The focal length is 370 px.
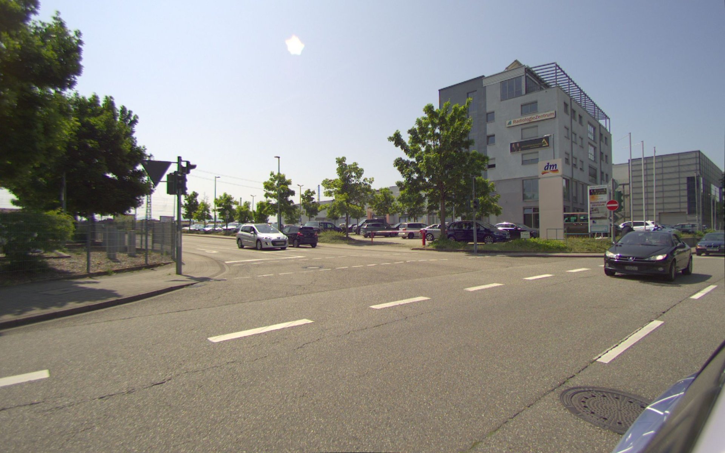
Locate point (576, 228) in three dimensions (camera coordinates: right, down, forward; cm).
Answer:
(1521, 42, 2601)

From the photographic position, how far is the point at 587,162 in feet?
161

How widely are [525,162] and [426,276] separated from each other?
38.8m

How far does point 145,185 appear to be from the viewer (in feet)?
68.6

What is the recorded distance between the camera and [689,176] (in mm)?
68634

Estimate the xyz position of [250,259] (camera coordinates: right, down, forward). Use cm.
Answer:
(-451, 152, 1585)

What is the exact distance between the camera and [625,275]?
11.2 meters

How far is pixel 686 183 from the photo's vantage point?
68900 millimetres

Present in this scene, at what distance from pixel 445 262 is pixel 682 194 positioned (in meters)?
79.4

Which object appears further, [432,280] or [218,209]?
[218,209]

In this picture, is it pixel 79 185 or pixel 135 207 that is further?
pixel 135 207

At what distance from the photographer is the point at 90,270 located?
33.7 ft

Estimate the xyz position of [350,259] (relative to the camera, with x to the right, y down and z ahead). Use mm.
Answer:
(-267, 1477, 15368)

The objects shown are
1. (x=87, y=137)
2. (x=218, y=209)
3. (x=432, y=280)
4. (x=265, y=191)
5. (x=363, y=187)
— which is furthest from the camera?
(x=218, y=209)

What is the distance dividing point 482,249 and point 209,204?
41610mm

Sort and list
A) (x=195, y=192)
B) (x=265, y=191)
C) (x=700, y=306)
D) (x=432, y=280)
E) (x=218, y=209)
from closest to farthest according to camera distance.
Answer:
(x=700, y=306)
(x=432, y=280)
(x=265, y=191)
(x=218, y=209)
(x=195, y=192)

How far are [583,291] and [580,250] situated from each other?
1382 centimetres

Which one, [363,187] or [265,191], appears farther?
[265,191]

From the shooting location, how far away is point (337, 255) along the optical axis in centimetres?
1728

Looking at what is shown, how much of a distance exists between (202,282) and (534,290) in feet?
26.1

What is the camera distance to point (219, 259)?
1628 centimetres

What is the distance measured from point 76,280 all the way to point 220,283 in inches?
129

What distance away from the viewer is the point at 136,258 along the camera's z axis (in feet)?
44.6
